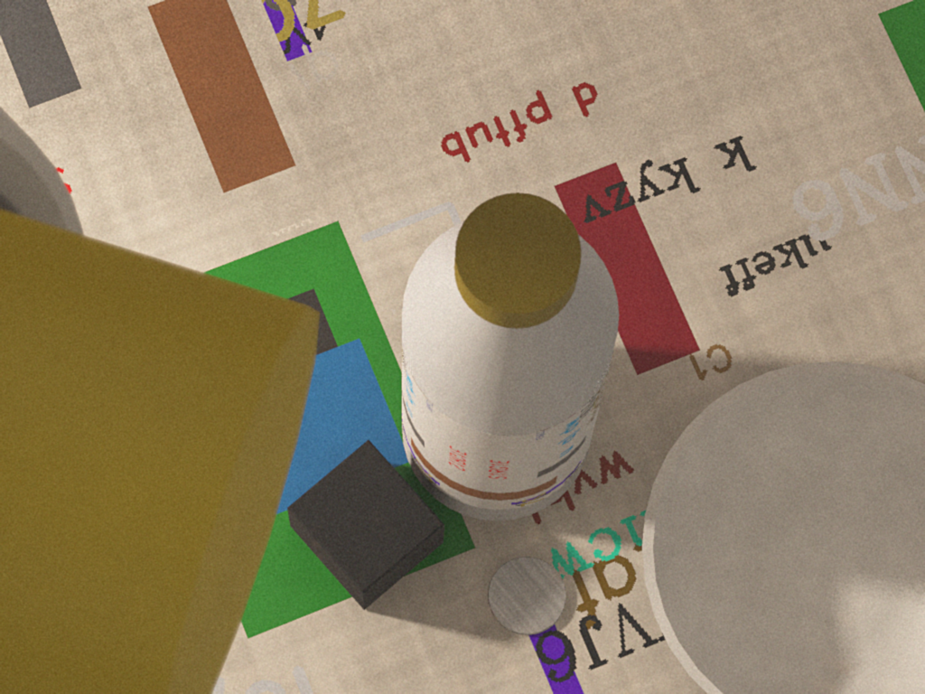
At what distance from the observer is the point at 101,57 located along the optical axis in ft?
2.978

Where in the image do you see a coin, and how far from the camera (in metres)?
[527,595], 0.864 metres

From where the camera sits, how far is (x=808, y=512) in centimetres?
87.0

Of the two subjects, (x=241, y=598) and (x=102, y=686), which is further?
(x=241, y=598)

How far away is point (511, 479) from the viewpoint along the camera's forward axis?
822 millimetres

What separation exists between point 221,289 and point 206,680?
6.1 centimetres

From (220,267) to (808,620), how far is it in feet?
0.656

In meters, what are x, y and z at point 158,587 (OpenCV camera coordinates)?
(-0.040, 0.032, 0.397)

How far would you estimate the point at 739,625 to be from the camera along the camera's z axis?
33.85 inches

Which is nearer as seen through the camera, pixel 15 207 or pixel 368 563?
pixel 15 207

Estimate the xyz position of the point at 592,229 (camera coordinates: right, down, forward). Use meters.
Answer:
(0.038, -0.035, 0.896)

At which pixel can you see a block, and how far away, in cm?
[366, 524], 84.5 cm

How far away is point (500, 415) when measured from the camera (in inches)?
29.80

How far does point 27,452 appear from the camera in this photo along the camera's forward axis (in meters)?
0.398

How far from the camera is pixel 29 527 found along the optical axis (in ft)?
1.303

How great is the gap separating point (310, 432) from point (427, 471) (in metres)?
0.045

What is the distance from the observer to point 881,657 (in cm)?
85.9

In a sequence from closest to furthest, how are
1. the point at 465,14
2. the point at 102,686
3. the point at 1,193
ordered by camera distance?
1. the point at 102,686
2. the point at 1,193
3. the point at 465,14

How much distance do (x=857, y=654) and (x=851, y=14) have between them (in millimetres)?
197
